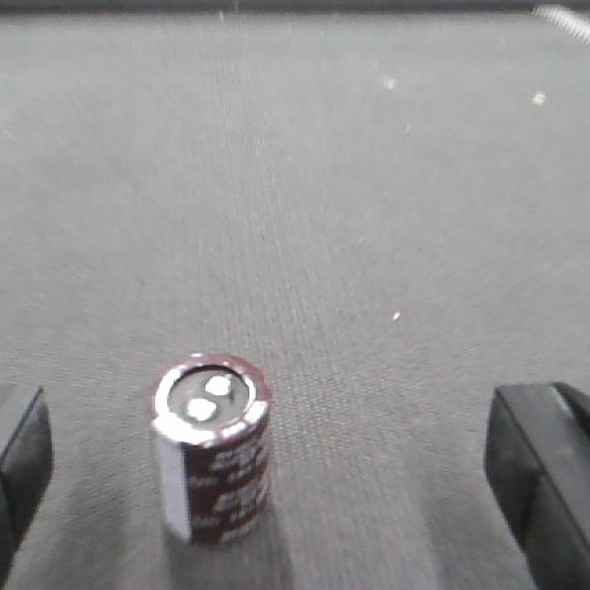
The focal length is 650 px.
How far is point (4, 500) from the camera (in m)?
0.091
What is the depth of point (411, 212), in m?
0.319
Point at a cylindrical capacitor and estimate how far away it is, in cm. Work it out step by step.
Location: (214, 463)
Edges: (211, 354), (211, 545)
Apparent span = 545 - 354 = 191 px
Physical span ~ 4.9 cm
Depth = focal length * physical span / apparent span = 650 * 4.9 / 191 = 16.7 cm
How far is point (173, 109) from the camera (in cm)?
39.7
